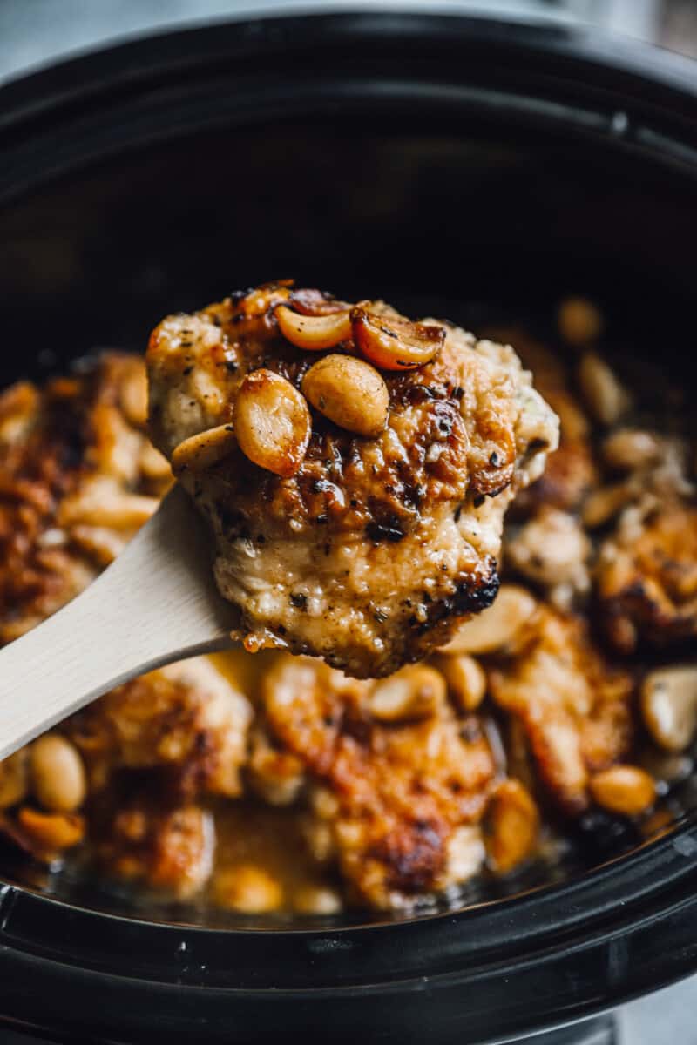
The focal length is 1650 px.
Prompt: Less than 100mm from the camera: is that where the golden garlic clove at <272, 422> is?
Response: no

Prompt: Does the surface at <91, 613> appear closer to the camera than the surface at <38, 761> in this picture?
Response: yes

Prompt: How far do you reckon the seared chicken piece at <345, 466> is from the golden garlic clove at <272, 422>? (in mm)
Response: 19mm

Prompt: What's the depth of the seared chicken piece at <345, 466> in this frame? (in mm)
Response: 352mm

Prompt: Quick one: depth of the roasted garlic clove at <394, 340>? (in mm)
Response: 353mm

